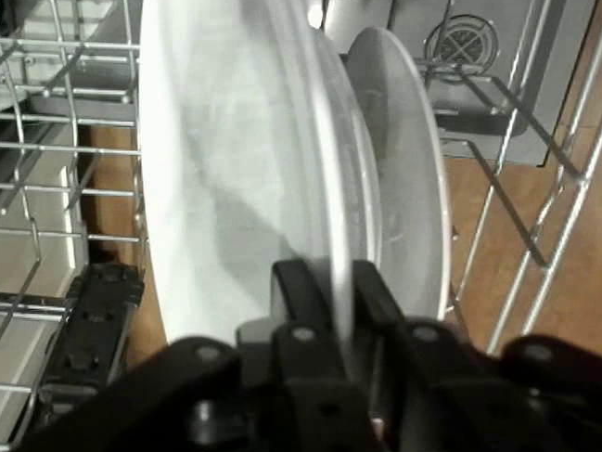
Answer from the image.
1. Range to the spot at 505,243? In cm, please. A rough figure will do.
127cm
2. Can you tell how far the spot at 80,365 is from the camera? In cm, please. A rough figure will do.
45cm
3. What is the distance between the camera and the spot at 318,356? In cm, please. A rough figure will do.
12cm
4. camera to the spot at 379,10 distance pls
In cm, please. A rough figure will do.
43cm
5. Compute the depth of the spot at 301,363 in camera coordinates. In cm, please. A rough figure will do.
12cm
6. I need to know: is the spot at 309,213 nearer the camera than the spot at 64,404 is?
yes
